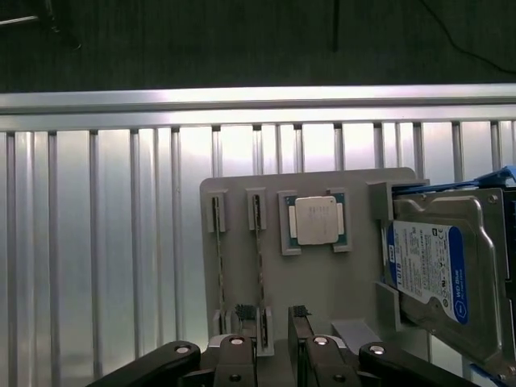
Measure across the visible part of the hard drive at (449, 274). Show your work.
Real size: about 9.9 cm
Opposite edges: (449, 191), (449, 345)
Apparent size = 345 - 191 = 154 px
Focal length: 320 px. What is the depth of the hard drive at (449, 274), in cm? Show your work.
Distance from the camera = focal length * real size / apparent size = 320 * 9.9 / 154 = 20.6 cm
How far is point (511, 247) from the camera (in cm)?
15.5
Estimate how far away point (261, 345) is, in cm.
27.9
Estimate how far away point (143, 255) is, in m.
0.31
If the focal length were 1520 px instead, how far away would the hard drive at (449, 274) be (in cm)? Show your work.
Distance from the camera = focal length * real size / apparent size = 1520 * 9.9 / 154 = 97.7 cm
